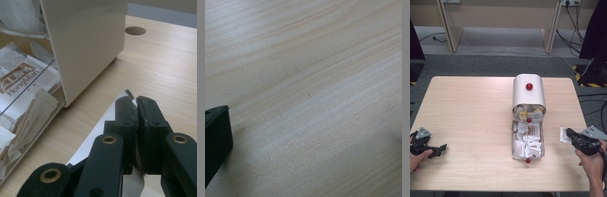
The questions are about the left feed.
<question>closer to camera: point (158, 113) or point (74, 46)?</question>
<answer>Point (158, 113).</answer>
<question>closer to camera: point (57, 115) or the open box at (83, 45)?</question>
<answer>The open box at (83, 45).</answer>
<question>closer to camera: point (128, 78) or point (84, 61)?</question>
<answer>Point (84, 61).</answer>
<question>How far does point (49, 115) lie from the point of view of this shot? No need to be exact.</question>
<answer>Roughly 195 mm.</answer>
